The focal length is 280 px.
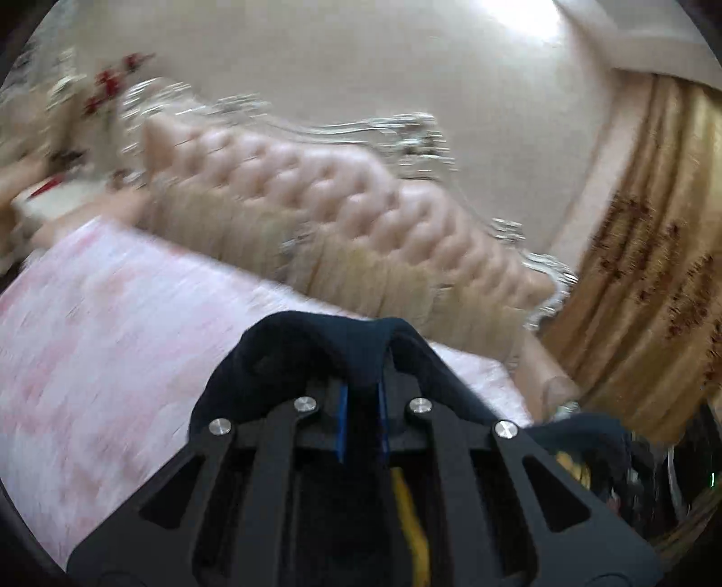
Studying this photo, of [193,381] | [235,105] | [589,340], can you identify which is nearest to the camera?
[193,381]

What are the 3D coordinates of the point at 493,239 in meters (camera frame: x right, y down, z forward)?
(0.629, -0.214, 1.252)

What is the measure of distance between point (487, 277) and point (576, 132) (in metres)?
1.07

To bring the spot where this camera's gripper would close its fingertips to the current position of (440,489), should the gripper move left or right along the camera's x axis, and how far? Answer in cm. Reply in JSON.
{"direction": "right", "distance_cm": 1.7}

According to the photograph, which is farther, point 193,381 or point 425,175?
point 425,175

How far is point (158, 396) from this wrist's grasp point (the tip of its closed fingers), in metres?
0.35

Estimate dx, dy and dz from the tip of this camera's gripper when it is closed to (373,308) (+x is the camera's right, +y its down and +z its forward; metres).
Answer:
(0.029, 0.048, 0.780)

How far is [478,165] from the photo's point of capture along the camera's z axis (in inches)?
45.59

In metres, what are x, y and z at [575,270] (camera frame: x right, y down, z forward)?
(1.154, -0.069, 1.210)

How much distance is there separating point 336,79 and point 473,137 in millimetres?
657

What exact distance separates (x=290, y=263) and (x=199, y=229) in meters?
0.32

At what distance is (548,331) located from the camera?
4.147 feet

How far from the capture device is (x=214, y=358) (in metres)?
0.40

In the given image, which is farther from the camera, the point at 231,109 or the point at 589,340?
the point at 589,340

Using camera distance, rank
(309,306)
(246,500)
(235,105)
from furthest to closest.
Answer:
(235,105) → (309,306) → (246,500)

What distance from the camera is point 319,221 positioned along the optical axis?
94.5cm

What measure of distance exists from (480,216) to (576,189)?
76.1 centimetres

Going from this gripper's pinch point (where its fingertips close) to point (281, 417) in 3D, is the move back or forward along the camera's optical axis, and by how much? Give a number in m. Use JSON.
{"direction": "back", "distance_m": 0.059}

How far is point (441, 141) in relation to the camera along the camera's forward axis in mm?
1060

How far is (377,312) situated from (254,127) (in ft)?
2.79

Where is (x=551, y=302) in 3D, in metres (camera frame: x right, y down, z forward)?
(1.023, 0.105, 1.278)

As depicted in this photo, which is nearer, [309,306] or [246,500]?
[246,500]

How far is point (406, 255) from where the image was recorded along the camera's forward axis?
1.05m

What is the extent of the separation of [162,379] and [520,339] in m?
1.38

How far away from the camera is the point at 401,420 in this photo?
7.6 cm

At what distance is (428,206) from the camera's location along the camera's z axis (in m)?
1.06

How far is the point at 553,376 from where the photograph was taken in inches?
38.69
